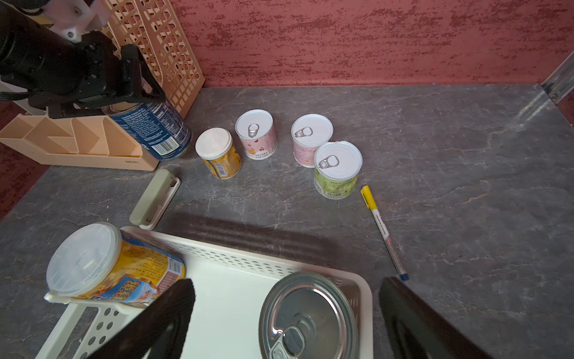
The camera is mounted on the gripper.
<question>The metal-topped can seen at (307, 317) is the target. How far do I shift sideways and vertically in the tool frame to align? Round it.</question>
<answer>Right by 0.02 m; down by 0.10 m.</answer>
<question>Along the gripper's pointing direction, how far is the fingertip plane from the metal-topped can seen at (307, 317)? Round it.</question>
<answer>0.05 m.</answer>
